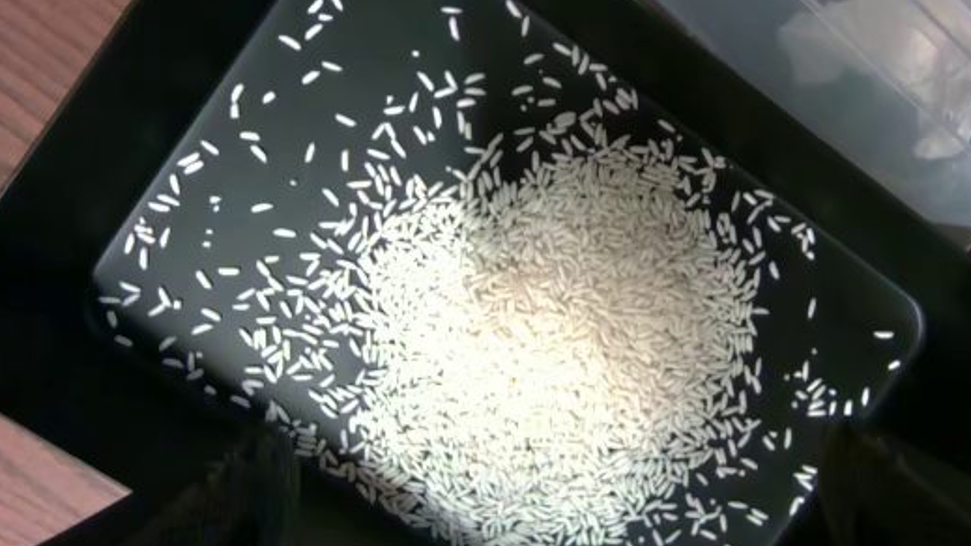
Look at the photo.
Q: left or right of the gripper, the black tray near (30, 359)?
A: left
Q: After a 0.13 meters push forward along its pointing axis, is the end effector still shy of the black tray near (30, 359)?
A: no
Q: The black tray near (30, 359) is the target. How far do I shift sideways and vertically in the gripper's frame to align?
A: 0.149 meters to the left and 0.035 meters down
